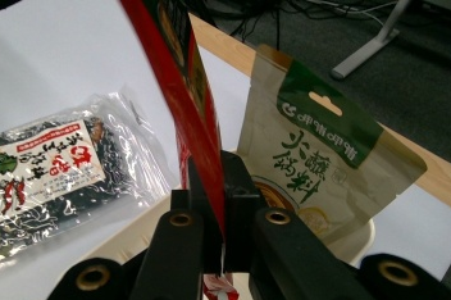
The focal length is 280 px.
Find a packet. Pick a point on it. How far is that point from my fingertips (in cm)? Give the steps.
Where the fingertips would meet: at (209, 170), depth ≈ 11.2 cm
Packet: at (332, 168), depth ≈ 20.6 cm
Forward = object depth − fingertip depth = 20.6 − 11.2 = 9.4 cm
Right of the fingertips ≈ 9.8 cm
Down from the fingertips ≈ 0.4 cm
Distance = √(forward² + right² + down²) = √(9.4² + 9.8² + 0.4²) = 13.6 cm
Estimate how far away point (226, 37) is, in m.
0.506
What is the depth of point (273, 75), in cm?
20.4
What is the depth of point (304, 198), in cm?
23.7
